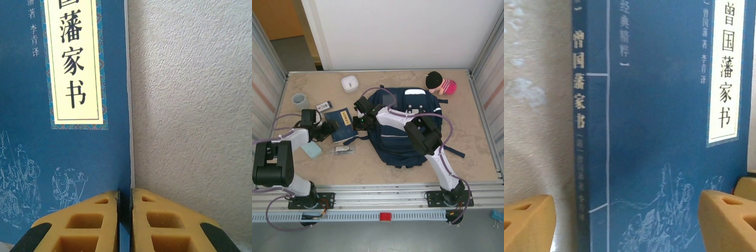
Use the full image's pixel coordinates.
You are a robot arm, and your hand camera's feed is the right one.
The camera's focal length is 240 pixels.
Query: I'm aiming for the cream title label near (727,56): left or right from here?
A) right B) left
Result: A
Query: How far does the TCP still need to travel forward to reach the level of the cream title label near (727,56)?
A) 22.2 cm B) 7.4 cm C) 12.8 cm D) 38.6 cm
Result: B
